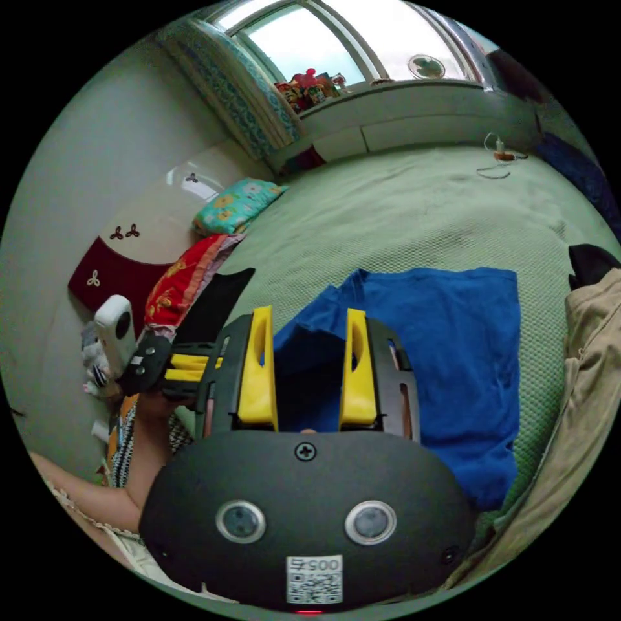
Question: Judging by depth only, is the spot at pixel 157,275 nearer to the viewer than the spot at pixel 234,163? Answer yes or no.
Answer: Yes.

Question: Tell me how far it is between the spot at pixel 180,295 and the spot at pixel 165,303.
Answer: About 9.3 centimetres.

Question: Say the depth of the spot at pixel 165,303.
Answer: About 71.4 centimetres.

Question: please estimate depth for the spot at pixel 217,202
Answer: About 100.3 centimetres.

